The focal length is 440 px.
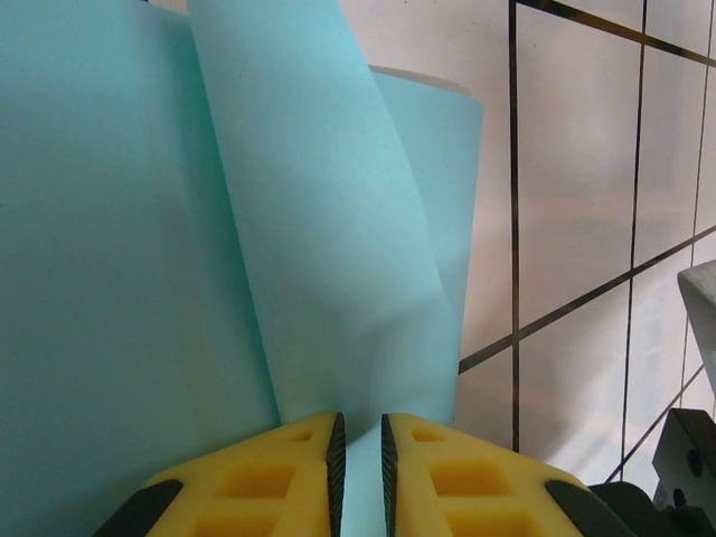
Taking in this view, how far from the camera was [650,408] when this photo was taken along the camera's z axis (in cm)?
24.6

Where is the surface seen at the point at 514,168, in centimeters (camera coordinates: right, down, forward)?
(4.7, -3.0, 13.0)

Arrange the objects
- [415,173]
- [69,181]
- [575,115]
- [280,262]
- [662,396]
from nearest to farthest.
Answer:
[69,181] < [280,262] < [415,173] < [575,115] < [662,396]

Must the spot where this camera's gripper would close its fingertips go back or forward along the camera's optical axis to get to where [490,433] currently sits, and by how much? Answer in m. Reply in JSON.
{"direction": "forward", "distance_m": 0.045}

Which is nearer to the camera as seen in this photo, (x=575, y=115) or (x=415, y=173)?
(x=415, y=173)

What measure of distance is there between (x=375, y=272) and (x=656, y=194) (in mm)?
187

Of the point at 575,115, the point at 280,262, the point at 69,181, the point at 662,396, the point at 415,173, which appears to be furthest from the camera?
the point at 662,396

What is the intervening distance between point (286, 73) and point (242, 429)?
0.212 feet

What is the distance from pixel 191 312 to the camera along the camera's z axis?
0.240 feet

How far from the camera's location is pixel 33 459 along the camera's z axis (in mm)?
61

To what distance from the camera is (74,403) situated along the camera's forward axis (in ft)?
0.21

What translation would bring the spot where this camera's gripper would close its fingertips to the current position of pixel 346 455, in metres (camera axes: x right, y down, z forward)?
(-0.004, 0.007, 0.003)

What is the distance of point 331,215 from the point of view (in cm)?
8.7

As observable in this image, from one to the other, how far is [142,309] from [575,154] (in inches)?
5.80

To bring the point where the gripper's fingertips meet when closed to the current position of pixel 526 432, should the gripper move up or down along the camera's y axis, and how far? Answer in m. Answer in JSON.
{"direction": "down", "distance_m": 0.022}

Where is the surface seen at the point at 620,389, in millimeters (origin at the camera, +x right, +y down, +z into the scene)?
(127, 57, 210)

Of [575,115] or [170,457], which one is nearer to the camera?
[170,457]

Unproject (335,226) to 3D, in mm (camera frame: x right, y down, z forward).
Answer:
(-4, -9, 88)

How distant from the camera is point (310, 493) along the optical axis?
60 millimetres

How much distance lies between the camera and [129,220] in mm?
65

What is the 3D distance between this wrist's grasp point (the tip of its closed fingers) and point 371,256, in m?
0.04

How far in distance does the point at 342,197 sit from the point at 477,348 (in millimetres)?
66

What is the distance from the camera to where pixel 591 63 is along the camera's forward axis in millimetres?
155

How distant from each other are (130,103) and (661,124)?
0.23m

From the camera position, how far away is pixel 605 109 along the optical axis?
166 mm

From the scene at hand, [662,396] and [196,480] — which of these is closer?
[196,480]

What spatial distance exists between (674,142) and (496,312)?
16.7 cm
